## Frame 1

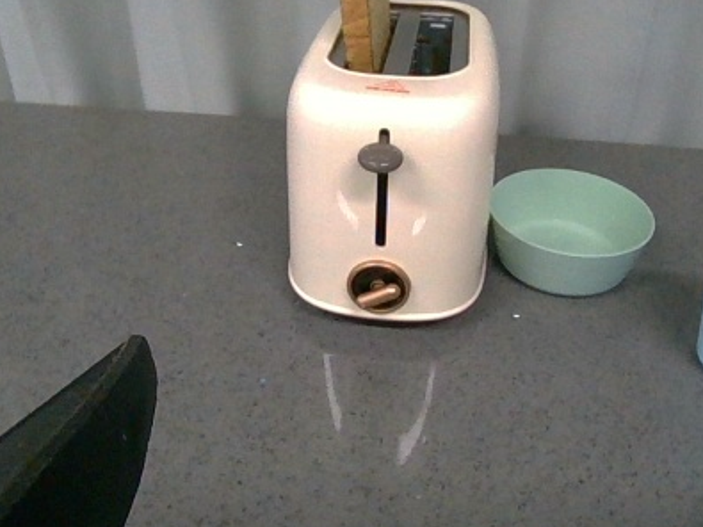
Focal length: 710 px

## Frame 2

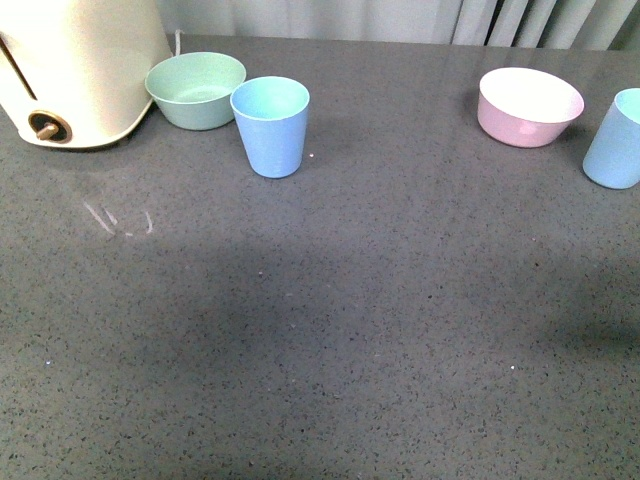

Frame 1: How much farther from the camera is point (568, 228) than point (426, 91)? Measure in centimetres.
18.1 centimeters.

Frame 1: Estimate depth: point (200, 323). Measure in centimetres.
48.2 centimeters.

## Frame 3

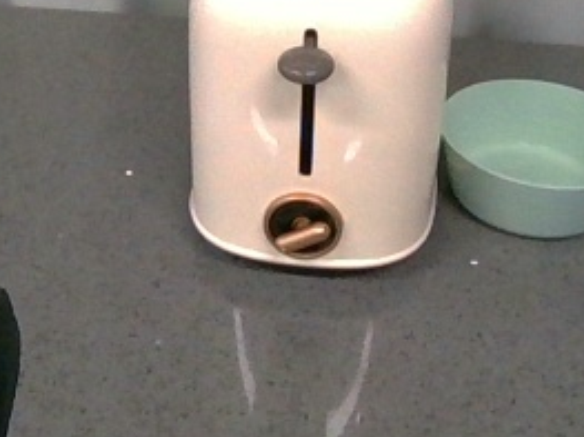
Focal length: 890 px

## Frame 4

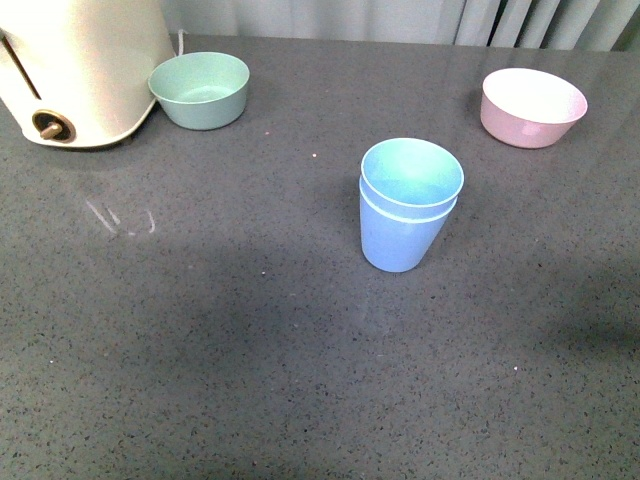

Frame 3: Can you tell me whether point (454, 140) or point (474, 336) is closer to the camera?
Point (474, 336).

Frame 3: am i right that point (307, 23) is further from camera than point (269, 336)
No.

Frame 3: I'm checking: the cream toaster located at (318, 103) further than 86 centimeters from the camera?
No.

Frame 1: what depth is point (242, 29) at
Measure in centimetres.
71.2 centimeters.

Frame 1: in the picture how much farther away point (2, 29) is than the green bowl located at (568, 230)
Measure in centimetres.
14.8 centimeters.

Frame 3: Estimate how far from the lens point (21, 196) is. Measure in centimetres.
53.4 centimeters.

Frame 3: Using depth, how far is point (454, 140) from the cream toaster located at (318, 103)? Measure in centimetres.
17.4 centimeters.

